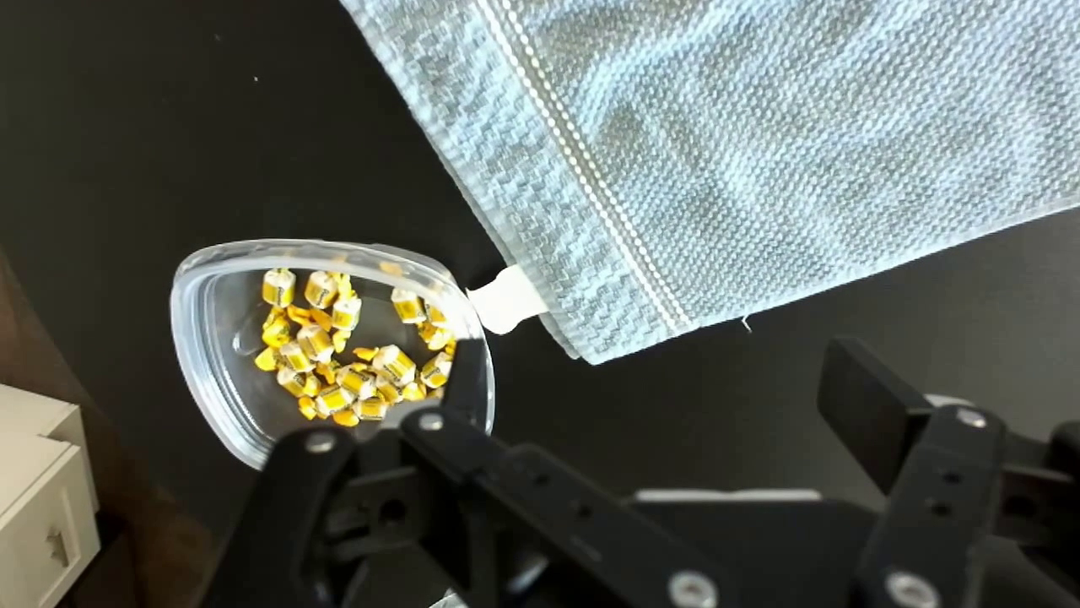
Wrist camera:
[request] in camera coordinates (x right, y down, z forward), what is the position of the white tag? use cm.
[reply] [-2.1, -0.2, 36.1]
